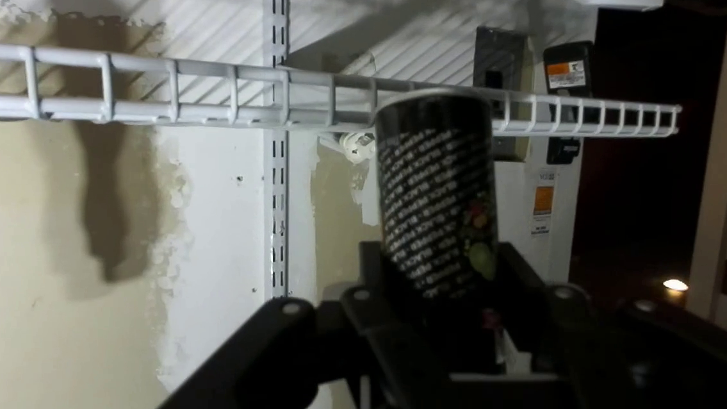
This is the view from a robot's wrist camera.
In the depth comparison of the black container at <436, 184> and the surface at <583, 95>, the closer one is the black container at <436, 184>.
For the surface at <581, 320> versus the surface at <201, 54>, closer to the camera is the surface at <581, 320>.
The camera sees the surface at <104, 279> at a depth of 487 mm.
The scene depth at the surface at <386, 245> is 153 mm.
Looking at the surface at <5, 35> and the surface at <590, 303>, the one further back is the surface at <5, 35>.
The actual distance between the surface at <201, 54> and the surface at <581, 320> is close to 481 mm.
The surface at <386, 245> lies at a distance from the black container at <436, 184> of about 26 mm.
The distance of the surface at <5, 35> from the surface at <590, 303> is about 499 mm.
